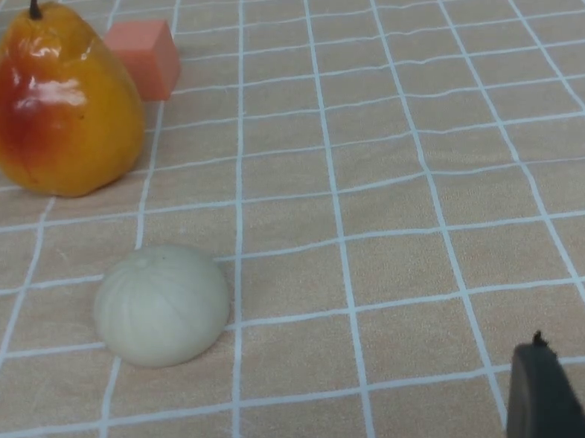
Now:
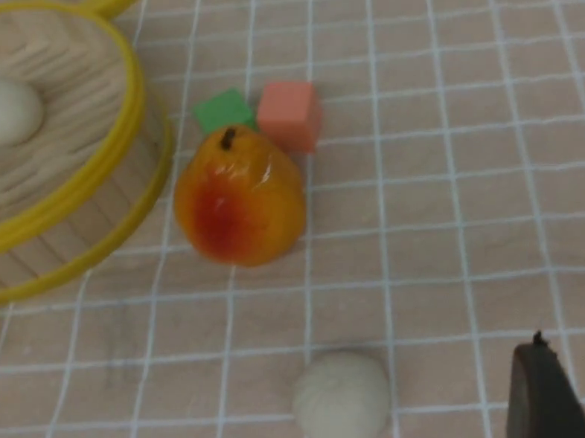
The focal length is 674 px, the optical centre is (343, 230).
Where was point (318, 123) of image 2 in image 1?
[175, 73]
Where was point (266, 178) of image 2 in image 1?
[84, 58]
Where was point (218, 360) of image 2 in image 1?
[12, 295]
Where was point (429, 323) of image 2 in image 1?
[287, 234]
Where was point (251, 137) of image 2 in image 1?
[68, 11]
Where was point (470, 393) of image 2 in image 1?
[334, 298]
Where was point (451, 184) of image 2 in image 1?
[320, 115]
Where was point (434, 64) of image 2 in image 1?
[305, 28]
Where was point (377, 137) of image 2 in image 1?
[241, 84]
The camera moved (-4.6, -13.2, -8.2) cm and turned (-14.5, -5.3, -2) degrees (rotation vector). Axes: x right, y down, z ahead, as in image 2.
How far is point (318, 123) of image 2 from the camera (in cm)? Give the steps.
Same point in image 1: (175, 73)
Lens distortion: small
Corrected for the turn = (175, 73) rotated by (14.5, 5.3, 2) degrees = (236, -123)
Disparity in y = -123 - 123 = -246 px
Pixels from centre = -123 - 230 = -353 px
Depth = (focal length · move down - pixels from centre · move ahead) / disparity = (674 · (-13.2) - (-353) · (-8.2)) / (-246) = (-8896.8 - 2894.6) / (-246) = -11791.4 / (-246) = 47.9 cm
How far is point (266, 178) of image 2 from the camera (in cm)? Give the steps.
Same point in image 1: (84, 58)
Lens distortion: small
Corrected for the turn = (84, 58) rotated by (14.5, 5.3, 2) degrees = (140, -141)
Disparity in y = -141 - 178 = -319 px
Pixels from centre = -141 - 230 = -371 px
Depth = (focal length · move down - pixels from centre · move ahead) / disparity = (674 · (-13.2) - (-371) · (-8.2)) / (-319) = (-8896.8 - 3042.2) / (-319) = -11939 / (-319) = 37.4 cm
